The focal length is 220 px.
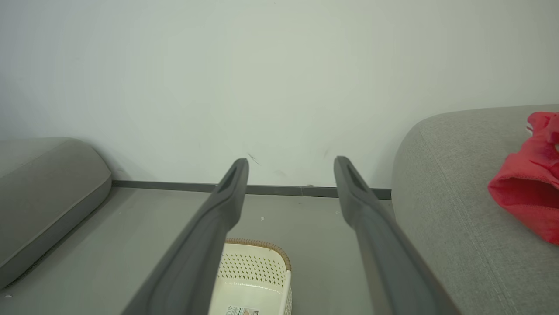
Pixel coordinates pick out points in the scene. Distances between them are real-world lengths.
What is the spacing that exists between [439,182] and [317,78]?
34.7cm

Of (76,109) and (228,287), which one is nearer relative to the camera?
(228,287)

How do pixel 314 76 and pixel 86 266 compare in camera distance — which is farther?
pixel 86 266

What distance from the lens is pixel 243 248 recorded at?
50.7 centimetres

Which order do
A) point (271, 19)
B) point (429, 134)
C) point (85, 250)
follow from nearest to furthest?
point (429, 134), point (271, 19), point (85, 250)

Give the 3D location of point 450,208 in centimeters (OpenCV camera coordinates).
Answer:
(21.9, 6.5, 27.3)

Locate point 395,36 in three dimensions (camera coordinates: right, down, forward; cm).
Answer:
(23.6, -24.5, 43.1)

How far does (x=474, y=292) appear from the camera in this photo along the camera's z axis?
0.203 meters

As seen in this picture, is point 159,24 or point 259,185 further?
point 259,185

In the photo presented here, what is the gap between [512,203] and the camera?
0.608 feet

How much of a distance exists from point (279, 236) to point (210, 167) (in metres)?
0.377

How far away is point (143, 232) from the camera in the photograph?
31.54 inches

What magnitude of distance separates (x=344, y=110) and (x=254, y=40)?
0.282 metres

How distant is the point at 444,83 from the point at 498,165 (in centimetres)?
26.2

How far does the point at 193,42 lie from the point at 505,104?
742mm

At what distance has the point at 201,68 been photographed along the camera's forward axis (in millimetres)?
601

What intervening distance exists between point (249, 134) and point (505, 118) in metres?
0.591

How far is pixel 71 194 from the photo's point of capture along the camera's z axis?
81.1cm

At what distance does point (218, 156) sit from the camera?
0.795 metres

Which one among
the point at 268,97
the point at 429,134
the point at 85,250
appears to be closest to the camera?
the point at 429,134

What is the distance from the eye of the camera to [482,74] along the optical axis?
42.4 centimetres

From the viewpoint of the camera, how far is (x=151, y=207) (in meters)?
0.917

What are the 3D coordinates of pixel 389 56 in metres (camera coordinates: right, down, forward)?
(0.234, -0.216, 0.456)
